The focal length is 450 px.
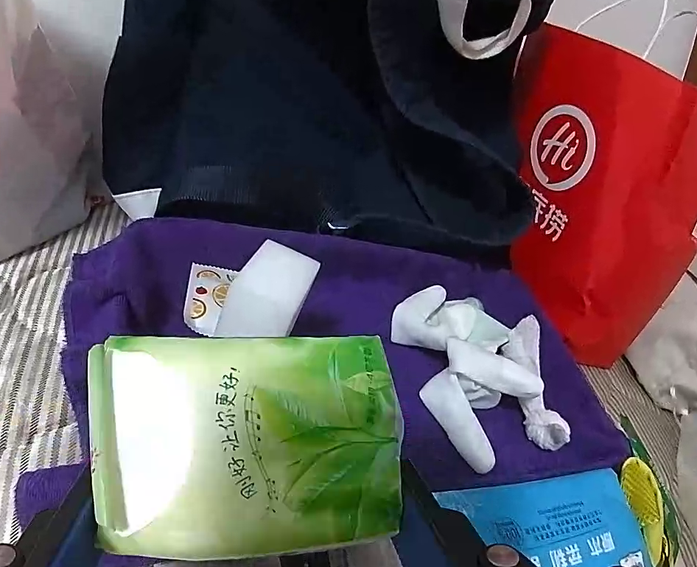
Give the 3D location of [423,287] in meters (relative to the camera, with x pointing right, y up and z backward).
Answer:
(0.062, -0.002, -0.370)

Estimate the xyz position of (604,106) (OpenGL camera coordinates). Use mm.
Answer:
(234, 161, -334)

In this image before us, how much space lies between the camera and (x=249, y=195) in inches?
12.02

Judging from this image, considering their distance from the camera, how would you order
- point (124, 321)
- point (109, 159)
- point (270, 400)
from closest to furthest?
point (270, 400), point (124, 321), point (109, 159)

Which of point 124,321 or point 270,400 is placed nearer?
point 270,400

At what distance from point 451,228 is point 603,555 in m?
0.28

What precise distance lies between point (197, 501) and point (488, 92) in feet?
1.40

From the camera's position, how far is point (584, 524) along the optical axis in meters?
0.17

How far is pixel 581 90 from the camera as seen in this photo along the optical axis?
35.7 cm

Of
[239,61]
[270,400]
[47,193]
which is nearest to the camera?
[270,400]

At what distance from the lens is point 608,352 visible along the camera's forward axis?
397 mm

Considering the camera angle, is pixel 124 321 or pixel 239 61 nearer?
pixel 124 321

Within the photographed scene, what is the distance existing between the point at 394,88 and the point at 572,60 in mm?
210

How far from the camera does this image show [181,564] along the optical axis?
6.26 inches

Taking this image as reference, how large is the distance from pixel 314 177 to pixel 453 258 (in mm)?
134

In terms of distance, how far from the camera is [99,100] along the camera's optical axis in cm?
34.8

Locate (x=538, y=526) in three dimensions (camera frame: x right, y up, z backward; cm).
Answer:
(8.9, -10.0, -16.6)

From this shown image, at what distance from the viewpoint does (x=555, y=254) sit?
0.39m

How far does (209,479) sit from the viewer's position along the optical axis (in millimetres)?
87

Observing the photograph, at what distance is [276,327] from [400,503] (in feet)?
0.35

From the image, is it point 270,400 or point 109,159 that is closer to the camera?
point 270,400

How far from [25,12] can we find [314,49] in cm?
22.2

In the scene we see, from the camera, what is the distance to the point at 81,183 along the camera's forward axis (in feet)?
1.04
